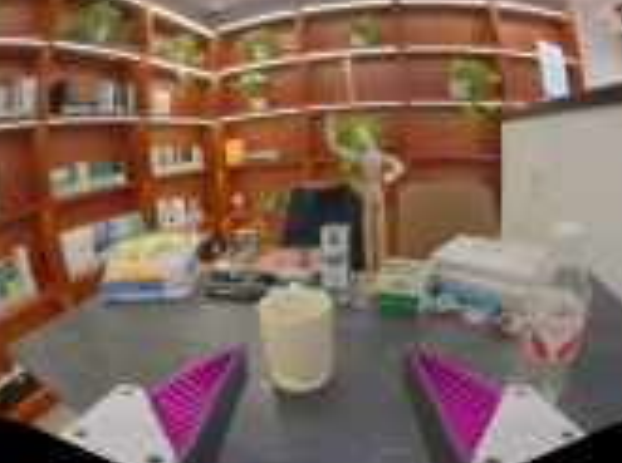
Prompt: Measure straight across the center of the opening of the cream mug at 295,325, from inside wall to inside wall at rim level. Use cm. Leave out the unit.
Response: 8.0

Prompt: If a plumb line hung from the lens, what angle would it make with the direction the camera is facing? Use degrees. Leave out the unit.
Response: 76

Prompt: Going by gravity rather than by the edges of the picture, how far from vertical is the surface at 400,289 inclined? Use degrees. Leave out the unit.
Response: 1

